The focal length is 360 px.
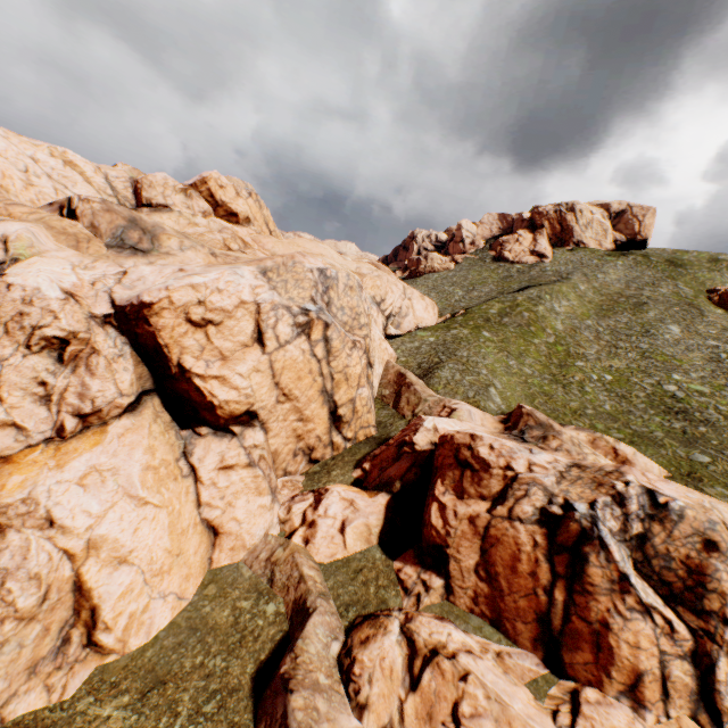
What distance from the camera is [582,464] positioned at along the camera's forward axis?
19.7 metres

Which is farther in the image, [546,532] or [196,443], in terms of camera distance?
[196,443]

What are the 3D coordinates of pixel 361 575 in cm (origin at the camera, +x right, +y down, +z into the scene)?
(-15, 1106, 1908)

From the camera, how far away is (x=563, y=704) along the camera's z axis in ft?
44.4

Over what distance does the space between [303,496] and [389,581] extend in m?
7.60

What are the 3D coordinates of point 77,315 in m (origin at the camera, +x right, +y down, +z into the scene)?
(-15.47, -2.61, 19.69)

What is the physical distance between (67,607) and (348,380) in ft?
64.2

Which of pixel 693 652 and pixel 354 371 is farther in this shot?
pixel 354 371

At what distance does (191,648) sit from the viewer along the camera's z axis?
1532cm

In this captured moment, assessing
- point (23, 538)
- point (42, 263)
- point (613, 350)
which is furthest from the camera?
point (613, 350)

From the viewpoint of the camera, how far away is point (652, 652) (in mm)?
13656

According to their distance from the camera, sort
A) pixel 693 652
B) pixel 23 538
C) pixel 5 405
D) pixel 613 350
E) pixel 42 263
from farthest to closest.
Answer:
pixel 613 350 > pixel 42 263 > pixel 5 405 > pixel 23 538 > pixel 693 652

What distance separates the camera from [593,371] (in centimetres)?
4369

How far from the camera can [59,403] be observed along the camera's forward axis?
18.6m

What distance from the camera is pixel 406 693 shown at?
13.4 metres

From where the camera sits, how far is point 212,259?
29500 mm

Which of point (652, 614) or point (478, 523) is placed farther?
point (478, 523)

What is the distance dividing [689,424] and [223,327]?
40822 mm

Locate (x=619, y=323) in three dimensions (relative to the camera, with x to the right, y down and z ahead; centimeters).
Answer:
(3788, -599, 5400)

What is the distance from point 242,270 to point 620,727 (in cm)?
2857

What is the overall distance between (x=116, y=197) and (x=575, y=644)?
5074 centimetres

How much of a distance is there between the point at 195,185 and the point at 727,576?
5285 cm

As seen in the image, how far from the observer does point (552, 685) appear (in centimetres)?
1433
